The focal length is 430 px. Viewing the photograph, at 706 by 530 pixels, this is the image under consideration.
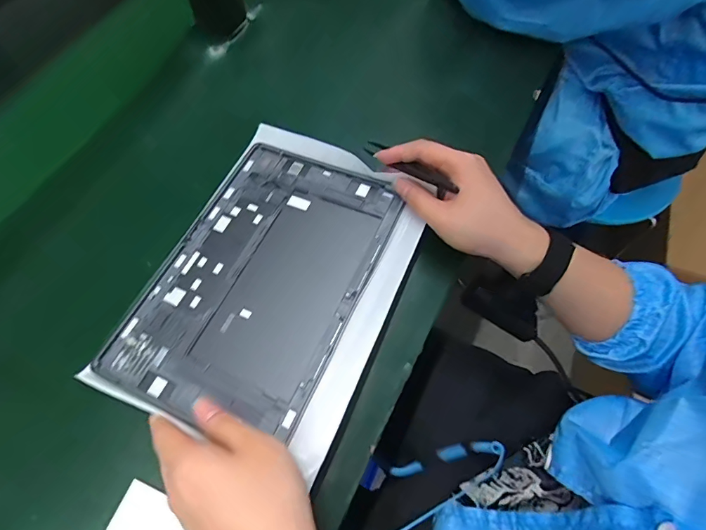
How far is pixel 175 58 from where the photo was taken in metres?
0.529

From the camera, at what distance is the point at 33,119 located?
56.0cm

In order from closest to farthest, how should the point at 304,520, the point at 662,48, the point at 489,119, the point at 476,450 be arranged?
the point at 304,520, the point at 476,450, the point at 662,48, the point at 489,119

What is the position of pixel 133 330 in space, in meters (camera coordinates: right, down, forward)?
(-0.178, 0.053, 0.350)

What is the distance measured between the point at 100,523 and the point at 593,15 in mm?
654

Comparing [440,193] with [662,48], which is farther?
[662,48]

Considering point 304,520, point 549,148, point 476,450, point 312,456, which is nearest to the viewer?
point 304,520

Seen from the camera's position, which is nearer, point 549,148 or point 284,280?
point 284,280

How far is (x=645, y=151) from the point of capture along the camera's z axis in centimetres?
62.5

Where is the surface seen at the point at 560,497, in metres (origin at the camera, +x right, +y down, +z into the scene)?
(0.152, 0.170, 0.315)

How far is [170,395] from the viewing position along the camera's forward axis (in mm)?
320

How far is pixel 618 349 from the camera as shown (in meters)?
0.376

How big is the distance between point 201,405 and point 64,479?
0.416 ft

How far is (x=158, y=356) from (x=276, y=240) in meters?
0.136

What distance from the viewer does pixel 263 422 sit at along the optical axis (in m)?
0.309

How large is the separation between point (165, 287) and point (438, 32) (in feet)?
1.651

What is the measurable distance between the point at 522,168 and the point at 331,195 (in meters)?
0.423

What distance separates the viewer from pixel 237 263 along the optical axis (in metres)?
0.375

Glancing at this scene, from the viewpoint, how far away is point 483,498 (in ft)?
1.115

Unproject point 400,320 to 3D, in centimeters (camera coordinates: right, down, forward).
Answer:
(4.1, 4.9, 37.8)

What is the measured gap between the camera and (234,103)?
54.5 cm

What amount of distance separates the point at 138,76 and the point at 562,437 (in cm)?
60.6

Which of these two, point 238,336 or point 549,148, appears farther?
point 549,148
